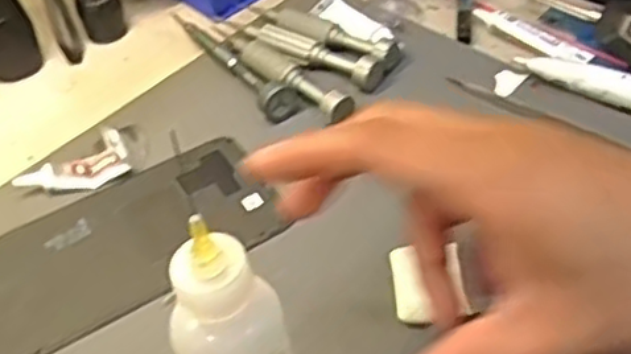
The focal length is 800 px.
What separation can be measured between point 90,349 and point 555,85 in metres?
0.25

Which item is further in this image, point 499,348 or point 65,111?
point 65,111

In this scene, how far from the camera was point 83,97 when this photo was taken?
43.8 cm

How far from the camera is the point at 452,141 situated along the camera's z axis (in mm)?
233

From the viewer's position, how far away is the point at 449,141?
23.3cm

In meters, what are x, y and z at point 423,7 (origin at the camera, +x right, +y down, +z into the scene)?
(0.064, -0.101, 0.470)

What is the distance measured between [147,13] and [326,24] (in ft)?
0.40

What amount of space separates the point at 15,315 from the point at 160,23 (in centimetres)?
20.5

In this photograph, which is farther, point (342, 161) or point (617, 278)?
point (342, 161)

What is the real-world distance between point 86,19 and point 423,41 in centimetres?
19.4

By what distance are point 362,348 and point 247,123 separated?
0.14 m

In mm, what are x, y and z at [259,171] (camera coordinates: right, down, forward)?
(-17, -2, 256)

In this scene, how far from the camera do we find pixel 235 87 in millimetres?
420

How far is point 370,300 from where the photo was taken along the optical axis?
12.80 inches

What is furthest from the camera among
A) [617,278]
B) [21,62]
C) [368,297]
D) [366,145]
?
[21,62]

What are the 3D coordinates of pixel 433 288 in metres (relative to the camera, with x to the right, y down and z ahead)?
(0.040, 0.037, 0.269)

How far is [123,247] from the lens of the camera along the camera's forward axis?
1.164ft

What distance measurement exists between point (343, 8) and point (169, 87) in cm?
10.7

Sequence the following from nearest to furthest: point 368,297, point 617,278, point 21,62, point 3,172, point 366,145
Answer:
point 617,278 → point 366,145 → point 368,297 → point 3,172 → point 21,62

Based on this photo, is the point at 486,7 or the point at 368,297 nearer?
the point at 368,297

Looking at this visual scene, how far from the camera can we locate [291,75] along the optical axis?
0.41 m

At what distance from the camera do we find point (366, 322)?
31.8 cm

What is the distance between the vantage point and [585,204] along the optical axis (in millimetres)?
215
